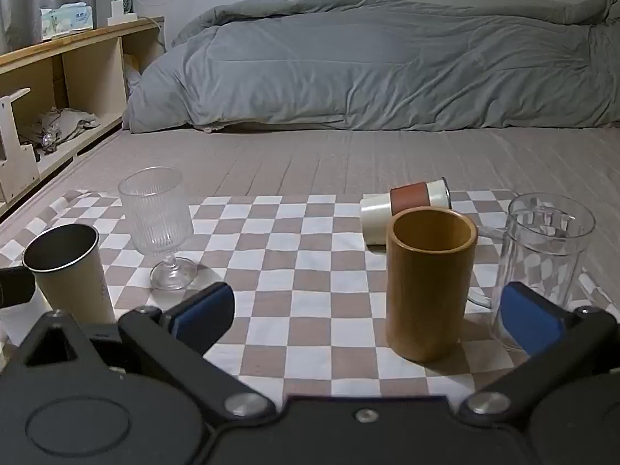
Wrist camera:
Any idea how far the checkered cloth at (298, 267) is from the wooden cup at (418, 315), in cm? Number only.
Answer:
18.6
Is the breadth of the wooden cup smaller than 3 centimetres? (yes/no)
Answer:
no
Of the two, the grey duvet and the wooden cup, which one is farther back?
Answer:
grey duvet
